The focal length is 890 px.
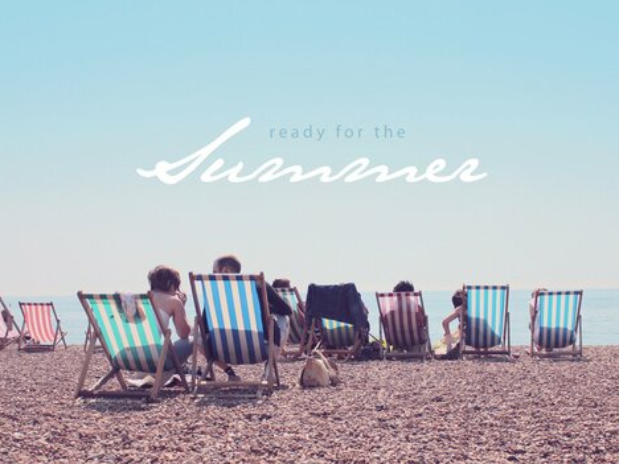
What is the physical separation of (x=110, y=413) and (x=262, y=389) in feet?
4.43

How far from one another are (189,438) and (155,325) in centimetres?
182

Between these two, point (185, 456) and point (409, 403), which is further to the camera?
point (409, 403)

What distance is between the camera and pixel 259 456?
4.35 m

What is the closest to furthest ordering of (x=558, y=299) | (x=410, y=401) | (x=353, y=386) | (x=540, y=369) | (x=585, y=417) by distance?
(x=585, y=417) → (x=410, y=401) → (x=353, y=386) → (x=540, y=369) → (x=558, y=299)

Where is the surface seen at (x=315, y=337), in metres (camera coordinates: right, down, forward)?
(0.08, 1.34, 11.28)

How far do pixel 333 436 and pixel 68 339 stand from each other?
24659mm

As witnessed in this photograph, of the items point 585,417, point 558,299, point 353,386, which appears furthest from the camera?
point 558,299

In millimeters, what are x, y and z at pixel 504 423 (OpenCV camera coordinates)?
(1153, 1134, 5247)

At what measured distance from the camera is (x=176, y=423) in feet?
17.9

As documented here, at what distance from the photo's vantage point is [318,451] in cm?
446

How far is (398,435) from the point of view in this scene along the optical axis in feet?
16.1

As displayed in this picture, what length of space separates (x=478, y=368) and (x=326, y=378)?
99.4 inches

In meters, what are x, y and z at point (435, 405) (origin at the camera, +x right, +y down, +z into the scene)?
(0.87, 1.20, 6.15)

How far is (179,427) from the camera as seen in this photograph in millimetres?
5302

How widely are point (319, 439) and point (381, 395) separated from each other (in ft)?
6.82

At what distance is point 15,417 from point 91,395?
36.0 inches

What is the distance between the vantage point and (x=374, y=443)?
15.3 feet

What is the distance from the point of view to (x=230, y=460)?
4251mm

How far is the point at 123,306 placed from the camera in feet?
21.3

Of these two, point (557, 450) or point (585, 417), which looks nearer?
point (557, 450)

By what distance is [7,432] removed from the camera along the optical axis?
5.17 metres

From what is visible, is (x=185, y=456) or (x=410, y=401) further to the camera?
(x=410, y=401)
